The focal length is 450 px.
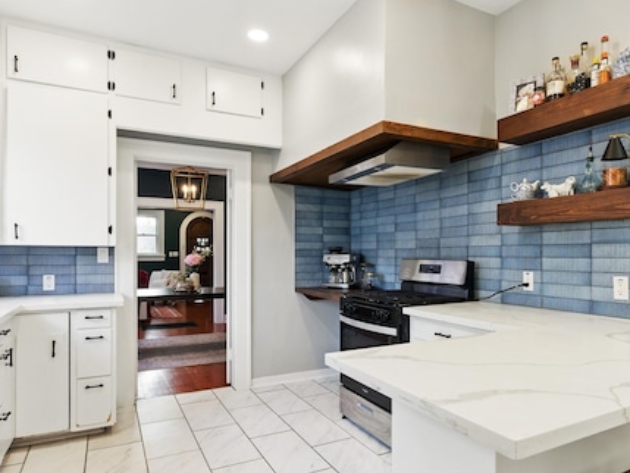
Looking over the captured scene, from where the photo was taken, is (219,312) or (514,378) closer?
(514,378)

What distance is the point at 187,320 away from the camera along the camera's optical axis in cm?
777

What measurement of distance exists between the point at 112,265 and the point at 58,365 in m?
0.87

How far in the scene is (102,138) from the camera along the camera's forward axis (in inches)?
132

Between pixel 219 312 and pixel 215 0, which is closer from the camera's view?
pixel 215 0

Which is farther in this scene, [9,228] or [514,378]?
[9,228]

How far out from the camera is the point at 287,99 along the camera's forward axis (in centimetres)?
379

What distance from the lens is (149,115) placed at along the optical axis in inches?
137

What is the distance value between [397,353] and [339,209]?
10.4ft

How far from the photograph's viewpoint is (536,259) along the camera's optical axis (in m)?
2.48

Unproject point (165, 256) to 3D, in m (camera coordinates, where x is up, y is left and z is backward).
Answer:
(-0.40, 2.96, -9.34)

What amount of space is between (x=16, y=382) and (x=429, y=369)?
2751 mm

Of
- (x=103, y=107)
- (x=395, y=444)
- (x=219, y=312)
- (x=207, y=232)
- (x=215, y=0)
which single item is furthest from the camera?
(x=207, y=232)

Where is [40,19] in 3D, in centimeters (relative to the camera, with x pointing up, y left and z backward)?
(140, 176, -313)

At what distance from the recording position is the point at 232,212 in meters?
4.06

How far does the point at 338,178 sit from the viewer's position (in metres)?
3.30

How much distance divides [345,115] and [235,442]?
7.14 feet

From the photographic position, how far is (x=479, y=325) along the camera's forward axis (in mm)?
2068

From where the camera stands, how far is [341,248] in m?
4.43

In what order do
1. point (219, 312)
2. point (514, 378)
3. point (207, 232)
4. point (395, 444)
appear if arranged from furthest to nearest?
point (207, 232)
point (219, 312)
point (395, 444)
point (514, 378)

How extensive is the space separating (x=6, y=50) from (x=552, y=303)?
3.69 m

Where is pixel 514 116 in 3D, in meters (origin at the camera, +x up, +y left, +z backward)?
(0.65, -1.09, -2.38)

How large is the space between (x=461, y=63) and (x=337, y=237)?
2.18 m
